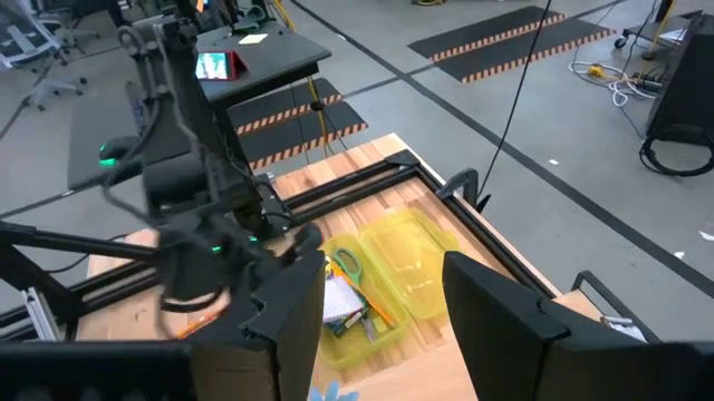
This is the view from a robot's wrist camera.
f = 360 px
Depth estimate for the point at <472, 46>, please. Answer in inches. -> 129.9
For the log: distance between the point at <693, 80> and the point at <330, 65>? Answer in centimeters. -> 263.0
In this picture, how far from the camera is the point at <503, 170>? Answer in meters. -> 2.066
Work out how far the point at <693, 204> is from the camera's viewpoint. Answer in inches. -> 67.4
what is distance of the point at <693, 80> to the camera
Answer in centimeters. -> 179.0
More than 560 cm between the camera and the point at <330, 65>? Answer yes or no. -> No.
